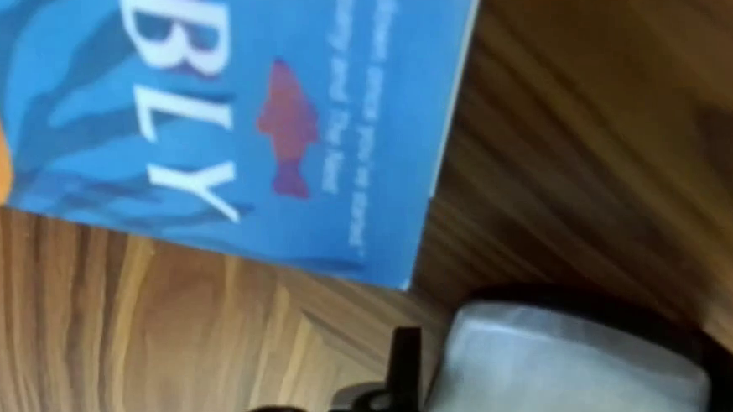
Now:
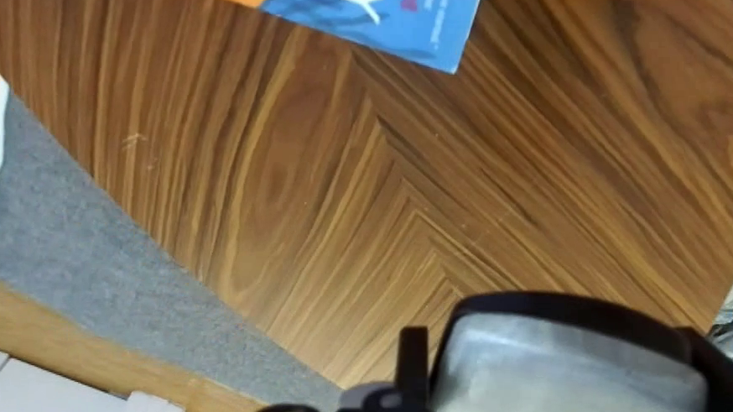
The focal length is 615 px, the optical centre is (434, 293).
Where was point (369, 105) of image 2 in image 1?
[286, 296]
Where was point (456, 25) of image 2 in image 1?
[397, 216]
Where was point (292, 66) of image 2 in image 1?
[150, 250]
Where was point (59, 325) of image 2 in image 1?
out of view
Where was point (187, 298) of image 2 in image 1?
hidden
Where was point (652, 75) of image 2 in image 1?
out of view
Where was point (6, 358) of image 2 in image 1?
out of view
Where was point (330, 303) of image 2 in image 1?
out of view
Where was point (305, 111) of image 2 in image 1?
[188, 309]
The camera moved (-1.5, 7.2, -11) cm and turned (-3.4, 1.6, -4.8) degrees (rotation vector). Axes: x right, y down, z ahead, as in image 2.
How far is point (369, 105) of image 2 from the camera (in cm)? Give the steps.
In image 1: (286, 296)
Lens distortion: small
Corrected for the turn = (286, 296) rotated by (3.4, -1.6, 4.8) degrees = (269, 246)
Parallax in y = 246 - 105 = 141 px
Pixels from centre = 246 - 293 = -47 px
Depth = (focal length × move down - pixels from centre × move ahead) / parallax = (615 × 7.2 - (-47) × (-11)) / 141 = (4428 - 517) / 141 = 3911 / 141 = 27.7 cm
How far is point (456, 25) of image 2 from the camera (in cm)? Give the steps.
In image 1: (397, 216)
Lens distortion: small
Corrected for the turn = (397, 216) rotated by (3.4, -1.6, 4.8) degrees = (388, 175)
Parallax in y = 175 - 25 = 150 px
Pixels from centre = 175 - 293 = -118 px
Depth = (focal length × move down - pixels from centre × move ahead) / parallax = (615 × 7.2 - (-118) × (-11)) / 150 = (4428 - 1298) / 150 = 3130 / 150 = 20.9 cm
